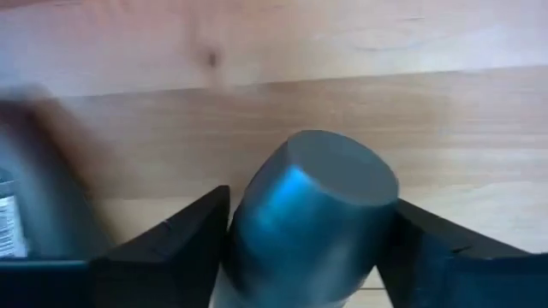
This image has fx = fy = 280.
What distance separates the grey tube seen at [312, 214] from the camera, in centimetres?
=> Approximately 7.2 centimetres.
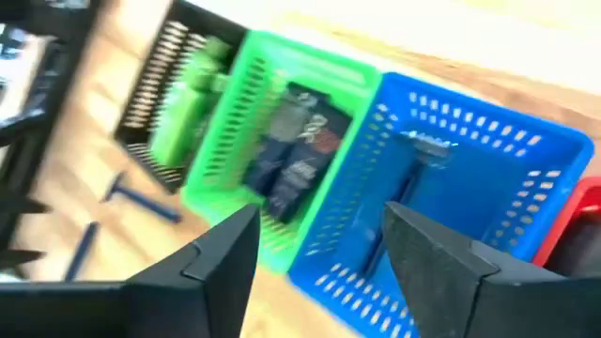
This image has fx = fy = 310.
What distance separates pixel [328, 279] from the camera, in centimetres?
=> Approximately 21.9 centimetres.
